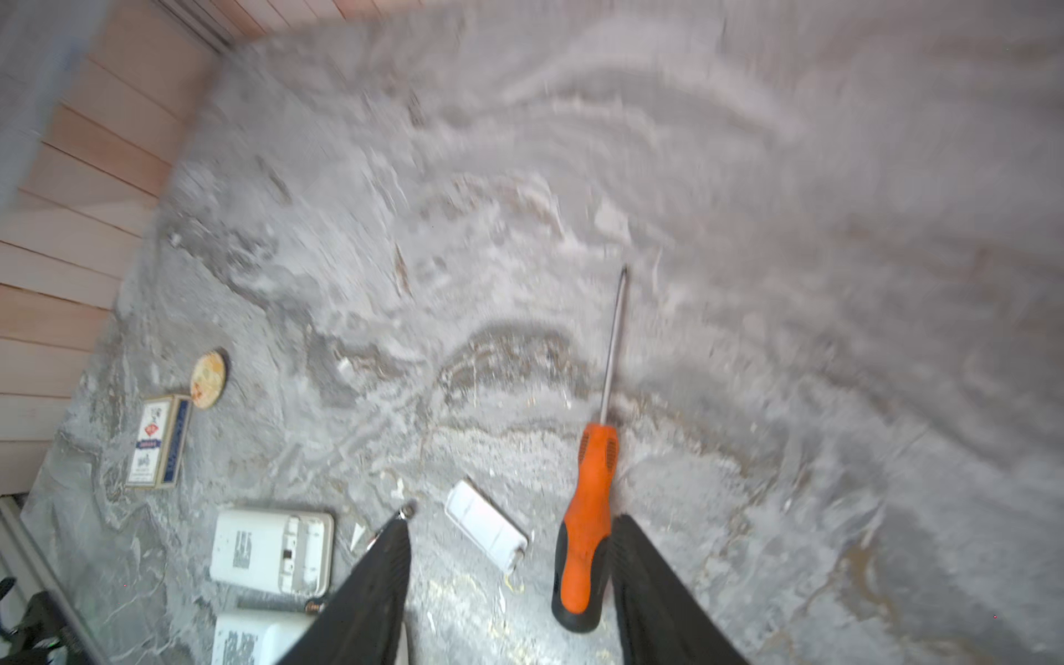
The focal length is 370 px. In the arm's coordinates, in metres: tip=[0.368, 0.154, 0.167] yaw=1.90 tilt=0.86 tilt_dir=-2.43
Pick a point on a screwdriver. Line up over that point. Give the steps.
Screwdriver: at (585, 525)
Where the gripper would land: (595, 492)
Gap right in the picture: about -0.005 m
Gap up in the picture: about -0.016 m
Picture right, in the arm's axes = (cos(yaw), sin(yaw)) = (cos(1.90), sin(1.90)) = (-0.323, 0.946)
Picture up, in the arm's axes = (-sin(yaw), cos(yaw)) = (-0.946, -0.323)
Move = gap right * picture right + gap up * picture up = -0.005 * (-0.323, 0.946) + (-0.016) * (-0.946, -0.323) = (0.017, 0.000) m
Goal = tip + move = (0.368, 0.154) + (0.017, 0.000) = (0.385, 0.154) m
Length of the move = sqrt(0.017^2 + 0.000^2) = 0.017 m
Lined up to begin with (within 0.02 m)? 0.017 < 0.02, so yes
